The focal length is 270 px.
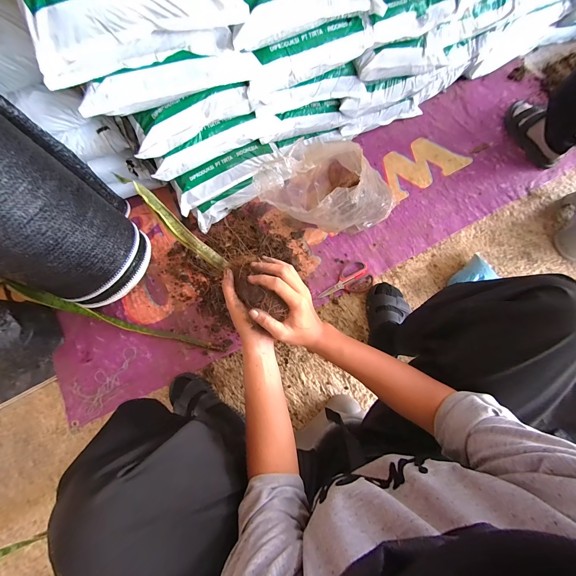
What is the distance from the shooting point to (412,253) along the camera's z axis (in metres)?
0.80

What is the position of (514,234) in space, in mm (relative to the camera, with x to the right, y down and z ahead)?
(678, -159, 793)

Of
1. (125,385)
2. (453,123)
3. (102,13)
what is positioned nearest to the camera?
(102,13)

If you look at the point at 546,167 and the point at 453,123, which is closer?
the point at 546,167

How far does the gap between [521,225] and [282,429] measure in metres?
0.91

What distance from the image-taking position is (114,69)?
0.49 metres

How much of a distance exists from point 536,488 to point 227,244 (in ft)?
2.45

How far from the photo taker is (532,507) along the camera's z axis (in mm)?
202

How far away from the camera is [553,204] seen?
0.81 metres

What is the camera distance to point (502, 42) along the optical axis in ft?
2.88

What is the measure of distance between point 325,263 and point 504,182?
24.54 inches

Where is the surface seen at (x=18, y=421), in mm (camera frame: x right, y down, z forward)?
(-705, 349, 693)

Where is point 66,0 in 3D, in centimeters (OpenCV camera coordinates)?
(-32.8, -42.5, 39.3)

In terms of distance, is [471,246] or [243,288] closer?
[243,288]

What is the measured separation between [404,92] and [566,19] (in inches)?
26.25

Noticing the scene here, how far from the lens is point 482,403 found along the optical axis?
316 millimetres

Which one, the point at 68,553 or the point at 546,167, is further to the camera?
the point at 546,167

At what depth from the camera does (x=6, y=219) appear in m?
0.47

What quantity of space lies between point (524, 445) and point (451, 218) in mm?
729

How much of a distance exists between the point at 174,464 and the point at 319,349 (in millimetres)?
231

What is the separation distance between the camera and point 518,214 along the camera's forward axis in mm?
805

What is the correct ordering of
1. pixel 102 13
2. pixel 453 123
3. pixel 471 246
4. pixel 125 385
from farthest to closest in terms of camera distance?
pixel 453 123 > pixel 471 246 > pixel 125 385 > pixel 102 13

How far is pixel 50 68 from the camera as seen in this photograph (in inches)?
17.64
